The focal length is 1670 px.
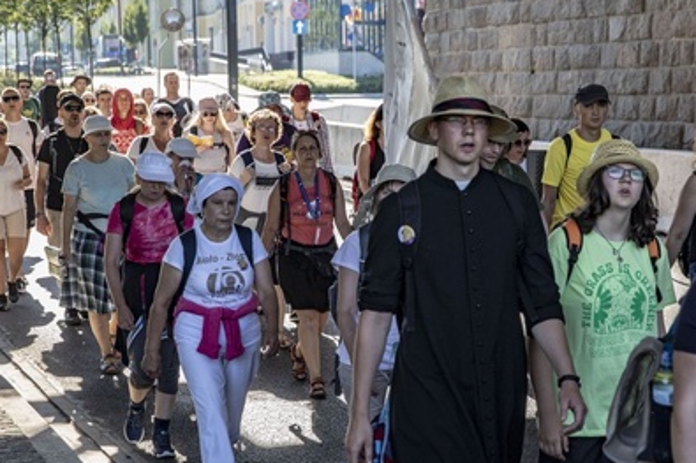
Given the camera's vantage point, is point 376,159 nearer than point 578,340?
No

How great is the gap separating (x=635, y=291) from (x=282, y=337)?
284 inches

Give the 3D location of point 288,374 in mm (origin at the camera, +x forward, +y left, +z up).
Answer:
(11613, 417, -993)

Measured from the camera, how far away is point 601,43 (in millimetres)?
21048

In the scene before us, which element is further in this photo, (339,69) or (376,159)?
(339,69)

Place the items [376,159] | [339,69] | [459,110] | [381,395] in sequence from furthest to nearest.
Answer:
[339,69], [376,159], [381,395], [459,110]

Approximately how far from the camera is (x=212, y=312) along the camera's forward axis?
26.5 feet

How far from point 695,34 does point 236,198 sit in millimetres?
11691

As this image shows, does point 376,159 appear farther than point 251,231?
Yes

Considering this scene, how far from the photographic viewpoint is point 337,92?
2374 inches

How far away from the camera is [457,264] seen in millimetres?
5269

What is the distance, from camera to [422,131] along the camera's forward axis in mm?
5669

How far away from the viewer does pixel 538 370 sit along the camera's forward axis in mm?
5552

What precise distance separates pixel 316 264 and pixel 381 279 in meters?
5.55

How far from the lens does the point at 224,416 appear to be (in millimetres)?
8102

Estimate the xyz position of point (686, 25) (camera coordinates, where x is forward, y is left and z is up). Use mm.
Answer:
(18997, -3865, 2356)

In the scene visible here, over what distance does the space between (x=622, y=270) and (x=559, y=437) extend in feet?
2.51

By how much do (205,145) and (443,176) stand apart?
31.5 feet

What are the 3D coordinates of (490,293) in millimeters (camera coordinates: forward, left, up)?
(5260, -451, -195)

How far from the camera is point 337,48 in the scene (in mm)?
70106

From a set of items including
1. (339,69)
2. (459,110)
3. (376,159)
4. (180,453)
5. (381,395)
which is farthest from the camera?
(339,69)

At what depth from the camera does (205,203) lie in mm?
8199

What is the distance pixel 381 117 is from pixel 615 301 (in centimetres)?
726
